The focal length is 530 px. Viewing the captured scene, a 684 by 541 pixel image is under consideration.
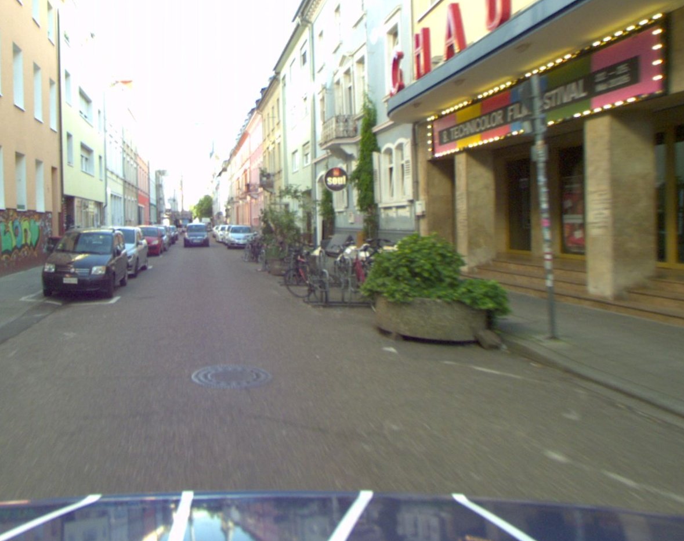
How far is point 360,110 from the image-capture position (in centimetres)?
2047

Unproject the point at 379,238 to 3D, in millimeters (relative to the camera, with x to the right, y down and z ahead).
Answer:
(1022, -1132, 18914)

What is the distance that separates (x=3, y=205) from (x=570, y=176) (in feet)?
46.9

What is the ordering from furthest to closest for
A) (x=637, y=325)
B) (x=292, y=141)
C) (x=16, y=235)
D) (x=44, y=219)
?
(x=292, y=141), (x=44, y=219), (x=16, y=235), (x=637, y=325)

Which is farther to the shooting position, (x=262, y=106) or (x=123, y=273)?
(x=262, y=106)

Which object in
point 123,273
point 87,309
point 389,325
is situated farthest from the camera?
point 123,273

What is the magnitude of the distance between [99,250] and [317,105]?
17.1 metres

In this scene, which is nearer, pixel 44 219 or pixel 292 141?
pixel 44 219

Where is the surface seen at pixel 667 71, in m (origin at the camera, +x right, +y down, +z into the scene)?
(3.91, -2.58, 7.99)

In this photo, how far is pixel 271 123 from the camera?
4334 centimetres

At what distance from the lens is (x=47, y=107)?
1696 cm

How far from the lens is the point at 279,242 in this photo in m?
18.4

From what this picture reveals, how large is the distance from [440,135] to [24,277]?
1215cm

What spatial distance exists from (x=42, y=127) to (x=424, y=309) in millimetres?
15598

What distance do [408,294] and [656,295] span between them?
401cm

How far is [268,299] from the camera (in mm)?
11563

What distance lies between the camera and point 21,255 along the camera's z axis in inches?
558

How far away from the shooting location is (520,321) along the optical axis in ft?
30.6

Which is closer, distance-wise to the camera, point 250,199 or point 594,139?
point 594,139

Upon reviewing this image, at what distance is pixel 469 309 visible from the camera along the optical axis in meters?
7.28

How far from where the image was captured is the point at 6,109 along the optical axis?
42.7 ft

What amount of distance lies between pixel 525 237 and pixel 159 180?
217 ft

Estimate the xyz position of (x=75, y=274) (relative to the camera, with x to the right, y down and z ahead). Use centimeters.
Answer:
(-555, 13, 1009)
